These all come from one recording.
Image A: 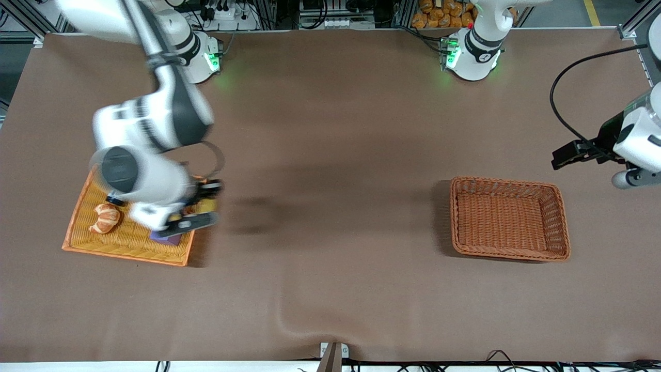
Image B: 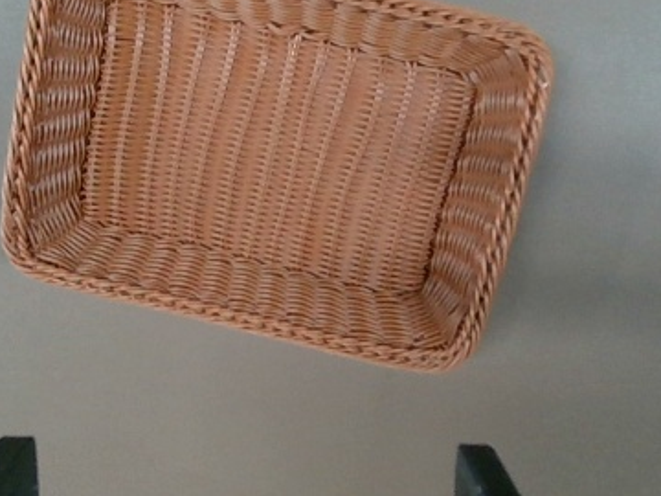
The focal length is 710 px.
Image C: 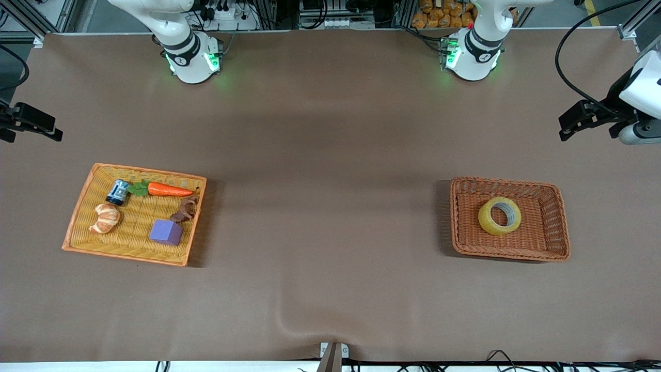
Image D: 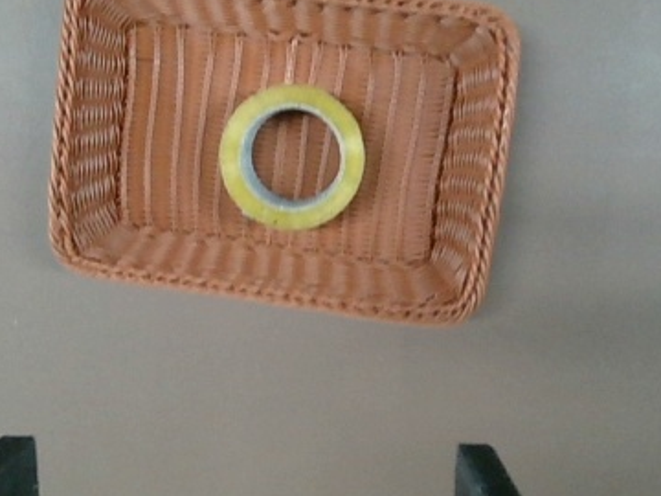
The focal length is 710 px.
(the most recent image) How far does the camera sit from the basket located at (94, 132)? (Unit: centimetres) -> 57
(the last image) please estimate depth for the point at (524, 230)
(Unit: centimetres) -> 61
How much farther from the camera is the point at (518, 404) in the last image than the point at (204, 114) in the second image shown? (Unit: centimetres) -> 11
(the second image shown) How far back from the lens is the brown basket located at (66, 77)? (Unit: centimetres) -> 49
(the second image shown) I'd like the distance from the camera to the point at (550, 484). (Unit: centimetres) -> 61
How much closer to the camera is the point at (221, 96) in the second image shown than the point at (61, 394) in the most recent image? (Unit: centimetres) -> 12
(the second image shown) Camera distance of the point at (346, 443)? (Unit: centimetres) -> 59
